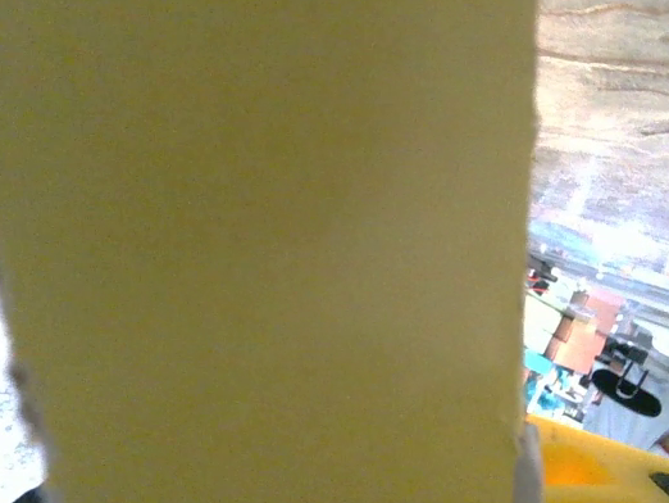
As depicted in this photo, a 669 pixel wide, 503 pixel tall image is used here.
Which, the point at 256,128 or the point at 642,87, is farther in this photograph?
the point at 642,87

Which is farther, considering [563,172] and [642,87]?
[563,172]

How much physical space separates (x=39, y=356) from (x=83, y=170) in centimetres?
1.9

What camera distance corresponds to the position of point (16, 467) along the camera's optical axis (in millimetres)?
726

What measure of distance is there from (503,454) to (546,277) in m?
0.489

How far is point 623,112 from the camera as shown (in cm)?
12.4

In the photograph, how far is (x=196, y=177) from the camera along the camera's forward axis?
0.163ft

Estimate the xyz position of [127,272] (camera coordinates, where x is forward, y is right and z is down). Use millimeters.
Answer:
(50, -20, 2)

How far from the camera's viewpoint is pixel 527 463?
6.1 cm

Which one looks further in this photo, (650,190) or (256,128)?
(650,190)

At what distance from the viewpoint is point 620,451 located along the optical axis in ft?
0.222

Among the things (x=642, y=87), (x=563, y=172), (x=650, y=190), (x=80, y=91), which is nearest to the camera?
(x=80, y=91)

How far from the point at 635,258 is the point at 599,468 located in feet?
0.808

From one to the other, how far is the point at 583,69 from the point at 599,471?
9.2 cm

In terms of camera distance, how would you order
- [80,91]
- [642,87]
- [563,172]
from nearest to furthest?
[80,91]
[642,87]
[563,172]

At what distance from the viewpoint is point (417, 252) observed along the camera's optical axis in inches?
2.11

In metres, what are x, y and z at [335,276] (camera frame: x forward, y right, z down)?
(0.053, 0.000, 0.003)

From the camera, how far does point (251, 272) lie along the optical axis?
5.2 cm

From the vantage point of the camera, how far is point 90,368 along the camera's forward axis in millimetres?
52

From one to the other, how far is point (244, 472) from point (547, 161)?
17.3 cm

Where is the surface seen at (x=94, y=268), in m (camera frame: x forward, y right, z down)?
(0.050, -0.023, 0.002)

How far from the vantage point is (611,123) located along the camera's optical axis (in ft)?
0.437
